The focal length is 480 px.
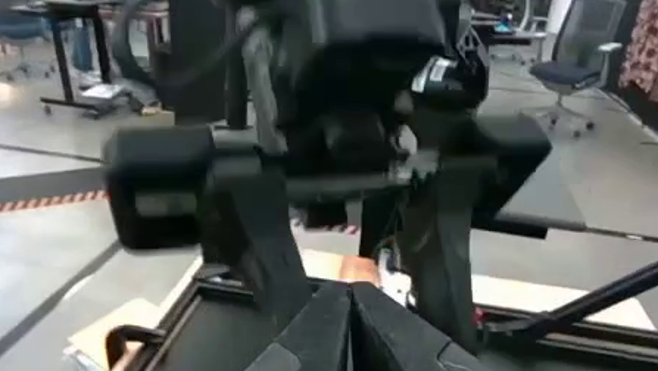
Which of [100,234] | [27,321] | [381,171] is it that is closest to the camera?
[381,171]

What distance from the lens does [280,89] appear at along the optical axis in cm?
19.5

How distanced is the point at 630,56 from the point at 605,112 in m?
0.594

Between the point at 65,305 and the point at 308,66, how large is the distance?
7.323 feet

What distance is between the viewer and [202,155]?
17.4 cm

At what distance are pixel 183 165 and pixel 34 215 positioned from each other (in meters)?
3.012

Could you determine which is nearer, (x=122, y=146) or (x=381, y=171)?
(x=122, y=146)

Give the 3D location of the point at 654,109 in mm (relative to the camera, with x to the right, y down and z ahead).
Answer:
(3040, -702, 4649)

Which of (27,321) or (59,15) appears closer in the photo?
(27,321)

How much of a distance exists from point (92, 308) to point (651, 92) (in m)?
4.998

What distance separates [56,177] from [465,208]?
3482mm

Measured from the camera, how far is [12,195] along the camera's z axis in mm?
2871

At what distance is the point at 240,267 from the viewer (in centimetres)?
17.7

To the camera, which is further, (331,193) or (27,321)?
(27,321)

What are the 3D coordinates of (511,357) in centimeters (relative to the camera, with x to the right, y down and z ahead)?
(27.0, 25.5, 70.3)

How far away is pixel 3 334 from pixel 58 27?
10.535ft

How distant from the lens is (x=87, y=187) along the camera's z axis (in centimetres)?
301.0

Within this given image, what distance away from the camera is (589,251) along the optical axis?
270.3 centimetres

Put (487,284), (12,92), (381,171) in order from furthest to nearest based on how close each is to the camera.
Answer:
(12,92) → (487,284) → (381,171)

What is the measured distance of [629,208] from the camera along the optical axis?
3238 millimetres

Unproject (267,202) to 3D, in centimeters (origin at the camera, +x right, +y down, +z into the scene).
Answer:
(-2.2, 0.6, 17.1)

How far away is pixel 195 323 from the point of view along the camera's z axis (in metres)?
0.703

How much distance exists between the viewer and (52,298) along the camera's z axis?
2.032m
